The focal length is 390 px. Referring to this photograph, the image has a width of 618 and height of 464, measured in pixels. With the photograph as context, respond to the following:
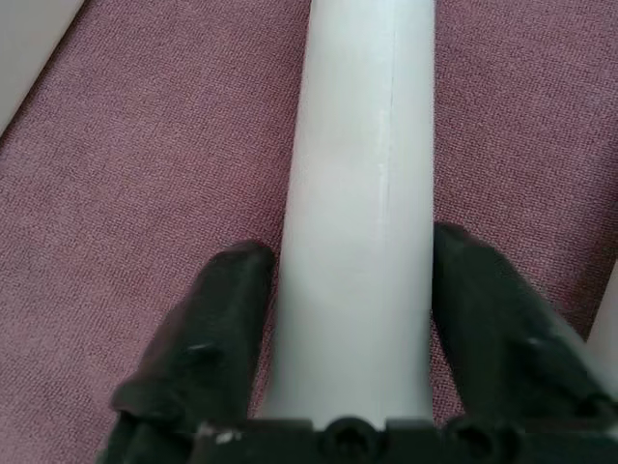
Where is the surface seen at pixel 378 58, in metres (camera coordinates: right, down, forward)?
(0.015, -0.037, 0.087)

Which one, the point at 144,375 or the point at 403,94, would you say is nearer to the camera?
the point at 144,375

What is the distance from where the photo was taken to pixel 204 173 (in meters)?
0.123

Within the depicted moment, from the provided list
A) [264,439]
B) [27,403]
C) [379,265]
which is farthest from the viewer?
[27,403]

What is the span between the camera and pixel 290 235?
3.32 inches

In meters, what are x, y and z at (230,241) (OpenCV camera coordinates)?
(-0.024, 0.004, 0.118)

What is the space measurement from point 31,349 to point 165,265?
0.153 feet

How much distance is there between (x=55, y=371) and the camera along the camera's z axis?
114 mm

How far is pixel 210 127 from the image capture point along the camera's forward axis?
0.126m

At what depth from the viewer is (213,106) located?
0.419 feet

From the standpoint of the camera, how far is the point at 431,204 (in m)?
0.086

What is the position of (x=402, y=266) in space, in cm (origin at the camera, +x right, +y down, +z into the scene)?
(1.8, 0.8, 7.8)

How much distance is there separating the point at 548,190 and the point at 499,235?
0.069ft

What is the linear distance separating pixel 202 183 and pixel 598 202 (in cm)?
11.9

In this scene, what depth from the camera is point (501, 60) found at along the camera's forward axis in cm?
12.5

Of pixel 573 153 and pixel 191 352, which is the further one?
pixel 573 153

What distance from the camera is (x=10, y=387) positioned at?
0.372 feet

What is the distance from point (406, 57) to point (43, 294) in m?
0.123

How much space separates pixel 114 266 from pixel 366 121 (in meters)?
0.087

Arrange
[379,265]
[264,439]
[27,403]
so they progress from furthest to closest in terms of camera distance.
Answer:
[27,403]
[379,265]
[264,439]

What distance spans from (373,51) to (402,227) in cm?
4.0

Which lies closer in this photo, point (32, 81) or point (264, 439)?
point (264, 439)

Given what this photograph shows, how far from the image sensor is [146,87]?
13.1 cm
